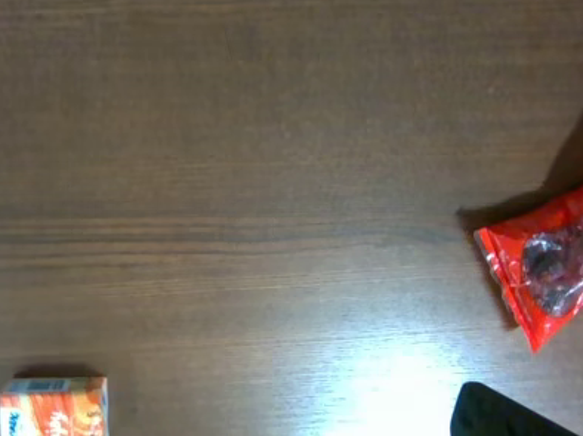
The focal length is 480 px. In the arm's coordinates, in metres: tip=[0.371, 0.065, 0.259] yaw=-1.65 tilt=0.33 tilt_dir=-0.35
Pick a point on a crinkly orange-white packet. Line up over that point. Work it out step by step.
Crinkly orange-white packet: at (52, 408)
Spot straight below the gripper: (189, 238)
Error right in the image ≈ -0.098 m
Error up in the image ≈ -0.118 m
Image right, in the arm's axes = (cos(yaw), sin(yaw)) = (cos(-1.65), sin(-1.65)) = (-0.079, -0.997)
Image up, in the arm's axes = (-sin(yaw), cos(yaw)) = (0.997, -0.079)
Move = error right × image right + error up × image up = -0.098 × (-0.079, -0.997) + (-0.118) × (0.997, -0.079) = (-0.110, 0.107) m
Goal = tip + move = (0.371, 0.065) + (-0.110, 0.107) = (0.261, 0.172) m
Length of the move = √((-0.110)² + 0.107²) = 0.153 m
Lined up before the move (within 0.02 m)? 0.153 ≥ 0.02, so no
